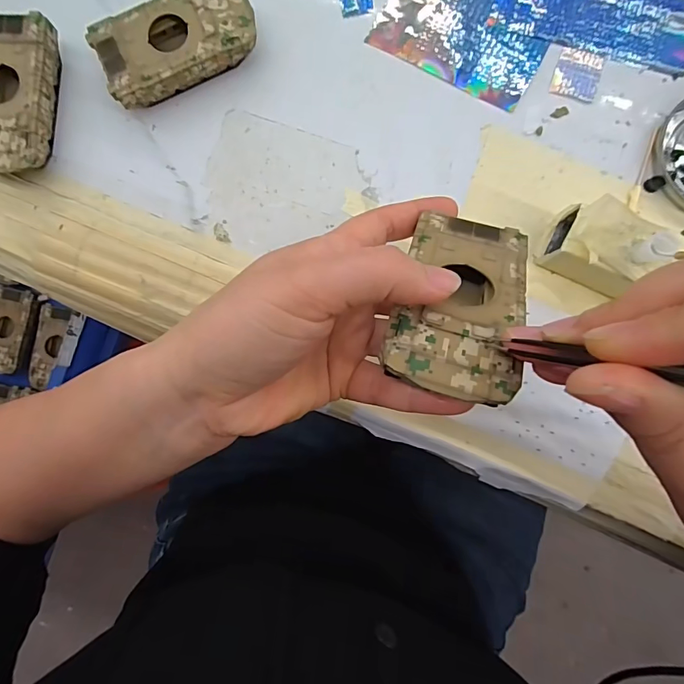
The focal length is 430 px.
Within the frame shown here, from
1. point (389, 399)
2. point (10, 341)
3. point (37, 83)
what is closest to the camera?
point (389, 399)

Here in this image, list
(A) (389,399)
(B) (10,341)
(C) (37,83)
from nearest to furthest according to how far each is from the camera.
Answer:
(A) (389,399) < (C) (37,83) < (B) (10,341)

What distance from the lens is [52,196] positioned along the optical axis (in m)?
0.274

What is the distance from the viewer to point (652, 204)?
0.277 meters

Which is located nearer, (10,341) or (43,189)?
(43,189)

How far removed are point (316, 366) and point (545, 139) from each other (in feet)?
0.714

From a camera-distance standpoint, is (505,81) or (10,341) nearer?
(505,81)

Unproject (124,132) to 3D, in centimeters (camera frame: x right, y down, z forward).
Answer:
(-14.5, -13.9, 28.1)

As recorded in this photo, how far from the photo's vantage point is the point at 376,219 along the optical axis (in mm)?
203

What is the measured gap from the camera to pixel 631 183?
0.278 meters

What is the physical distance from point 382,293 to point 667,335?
77 mm

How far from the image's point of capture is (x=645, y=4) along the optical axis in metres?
0.287

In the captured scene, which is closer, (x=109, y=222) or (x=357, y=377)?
(x=357, y=377)

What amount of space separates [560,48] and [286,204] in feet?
0.657

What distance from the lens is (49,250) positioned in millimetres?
269

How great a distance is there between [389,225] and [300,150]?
0.359ft

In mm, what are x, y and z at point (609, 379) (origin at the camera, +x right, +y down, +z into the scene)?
(63, 9, 106)

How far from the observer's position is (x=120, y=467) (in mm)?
184

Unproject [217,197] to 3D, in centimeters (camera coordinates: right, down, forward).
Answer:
(-8.1, -9.4, 27.8)

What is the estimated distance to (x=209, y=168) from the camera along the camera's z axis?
0.918 feet

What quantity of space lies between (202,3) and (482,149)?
0.194m

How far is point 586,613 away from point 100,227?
1.171 meters

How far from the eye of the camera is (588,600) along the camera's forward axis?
967mm
